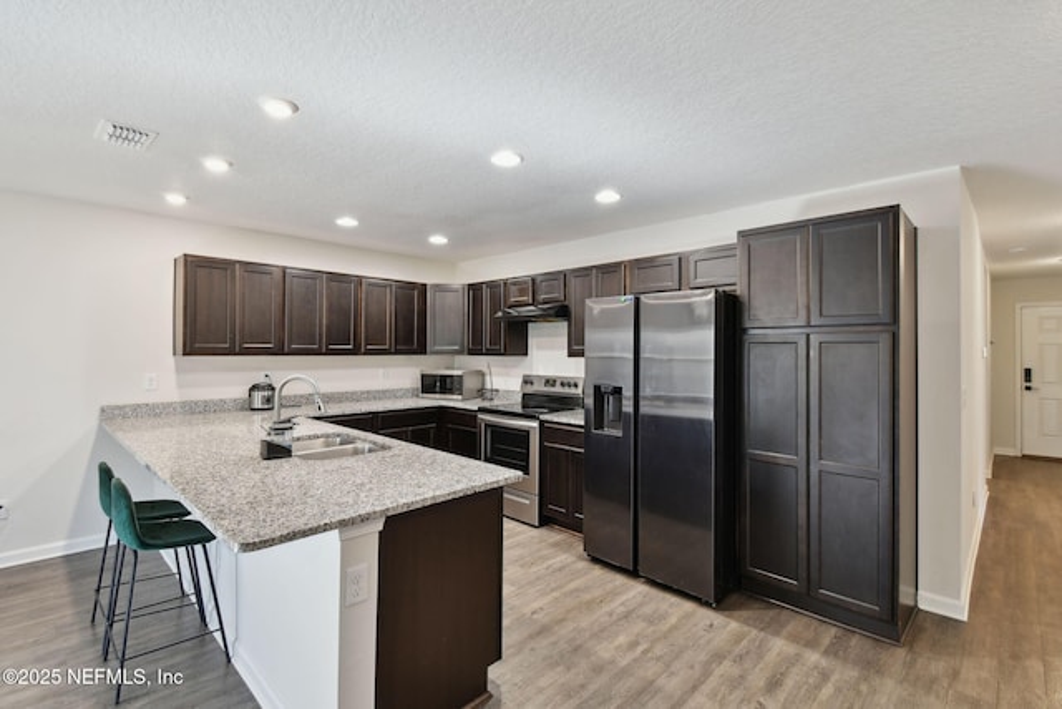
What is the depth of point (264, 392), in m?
4.426
